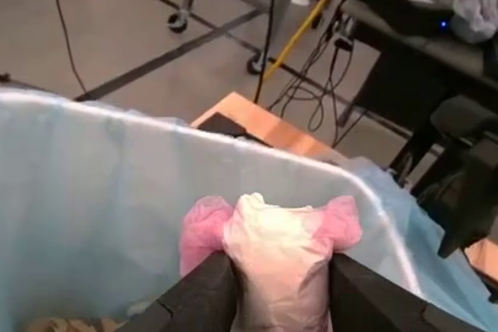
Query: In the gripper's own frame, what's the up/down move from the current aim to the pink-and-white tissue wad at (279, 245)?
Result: 11mm up.
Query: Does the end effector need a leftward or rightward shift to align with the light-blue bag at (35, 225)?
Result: Left.
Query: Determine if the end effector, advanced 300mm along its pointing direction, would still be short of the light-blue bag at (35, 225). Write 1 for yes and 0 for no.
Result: 0
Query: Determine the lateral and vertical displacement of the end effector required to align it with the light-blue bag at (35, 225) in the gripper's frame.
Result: 142mm left, 41mm down.
